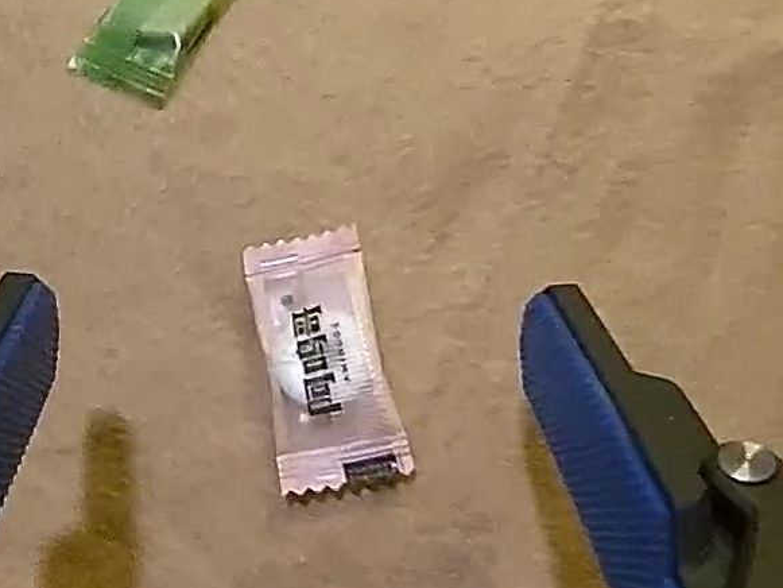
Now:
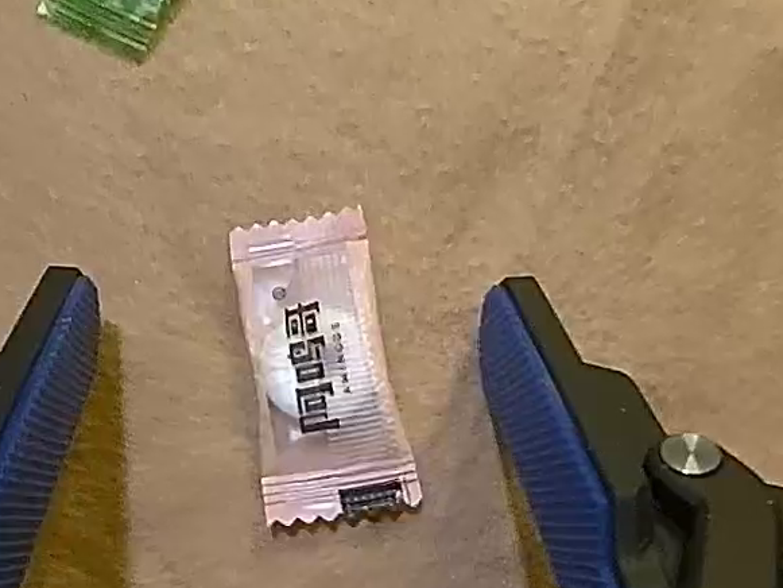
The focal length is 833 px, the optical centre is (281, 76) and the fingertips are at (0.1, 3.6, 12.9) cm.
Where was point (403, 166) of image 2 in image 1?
[389, 189]
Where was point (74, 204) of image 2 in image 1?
[107, 232]
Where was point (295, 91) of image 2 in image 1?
[295, 128]
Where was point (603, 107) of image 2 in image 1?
[564, 131]
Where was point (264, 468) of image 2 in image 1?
[278, 448]
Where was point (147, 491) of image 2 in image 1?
[175, 472]
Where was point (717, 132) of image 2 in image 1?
[669, 148]
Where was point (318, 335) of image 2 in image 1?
[321, 333]
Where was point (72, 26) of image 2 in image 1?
[99, 78]
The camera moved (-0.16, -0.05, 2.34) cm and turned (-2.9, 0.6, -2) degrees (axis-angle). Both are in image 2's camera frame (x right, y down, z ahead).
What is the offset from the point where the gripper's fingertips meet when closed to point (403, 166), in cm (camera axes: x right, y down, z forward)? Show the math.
In image 1: (389, 189)
Lens distortion: small
Corrected for the turn = (389, 189) rotated by (2.9, -0.6, 2) degrees = (376, 150)
Parallax in x = 376 - 403 = -27 px
Pixels from centre = 376 - 281 = 95 px
Depth = (focal length * move right - pixels from centre * move ahead) / parallax = (833 * (-0.16) - 95 * 2.34) / (-27) = (-133.28 - 222.3) / (-27) = -355.58 / (-27) = 13.2 cm
Right of the camera = (x - centre x) * depth / focal length = (403 - 281) * 13.2 / 833 = 1.9 cm
Down from the camera = (y - centre y) * depth / focal length = (166 - 76) * 13.2 / 833 = 1.4 cm
Offset = (right, down, depth) - fingertips = (1.9, 1.4, 13.2) - (0.1, 3.6, 12.9) = (1.8, -2.2, 0.3) cm
Between the fingers? no
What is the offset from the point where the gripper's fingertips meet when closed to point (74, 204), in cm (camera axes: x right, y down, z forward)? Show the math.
In image 1: (107, 232)
Lens distortion: small
Corrected for the turn = (107, 232) rotated by (2.9, -0.6, 2) degrees = (95, 183)
Parallax in x = 95 - 74 = 21 px
Pixels from centre = 95 - 281 = -186 px
Depth = (focal length * move right - pixels from centre * move ahead) / parallax = (833 * (-0.16) - (-186) * 2.34) / 21 = (-133.28 - (-435.24)) / 21 = 301.96 / 21 = 14.4 cm
Right of the camera = (x - centre x) * depth / focal length = (74 - 281) * 14.4 / 833 = -3.6 cm
Down from the camera = (y - centre y) * depth / focal length = (204 - 76) * 14.4 / 833 = 2.2 cm
Offset = (right, down, depth) - fingertips = (-3.6, 2.2, 14.4) - (0.1, 3.6, 12.9) = (-3.7, -1.4, 1.5) cm
Between the fingers? no
